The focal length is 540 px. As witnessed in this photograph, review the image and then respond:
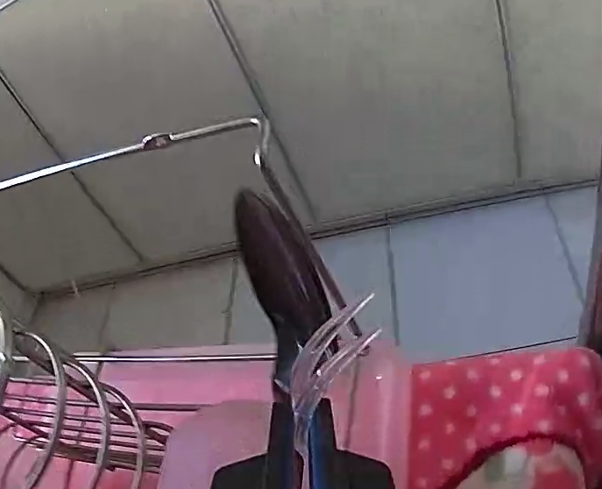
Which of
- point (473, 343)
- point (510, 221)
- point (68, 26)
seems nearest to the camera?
point (68, 26)

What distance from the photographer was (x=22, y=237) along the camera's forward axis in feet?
3.566

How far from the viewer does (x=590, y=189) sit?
3.120 feet

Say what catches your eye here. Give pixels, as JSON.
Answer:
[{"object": "black spoon", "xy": [274, 274]}]

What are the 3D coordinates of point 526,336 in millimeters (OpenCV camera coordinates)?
(370, 148, 823)

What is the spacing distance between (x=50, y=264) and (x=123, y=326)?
235 millimetres

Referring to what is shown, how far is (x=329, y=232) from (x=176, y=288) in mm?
359

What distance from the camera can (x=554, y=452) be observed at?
260 millimetres

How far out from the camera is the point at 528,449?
0.267 meters

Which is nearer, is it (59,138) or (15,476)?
(15,476)

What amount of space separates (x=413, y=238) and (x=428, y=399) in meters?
0.738

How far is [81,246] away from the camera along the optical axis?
1109 millimetres

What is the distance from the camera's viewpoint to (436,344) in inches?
34.21

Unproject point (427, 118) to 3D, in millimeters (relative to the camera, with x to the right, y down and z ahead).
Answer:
(205, -207, 851)

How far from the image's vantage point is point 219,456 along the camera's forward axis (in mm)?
159

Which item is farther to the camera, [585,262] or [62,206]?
[62,206]

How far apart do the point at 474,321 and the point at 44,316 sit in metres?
1.012

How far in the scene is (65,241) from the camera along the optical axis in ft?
3.589
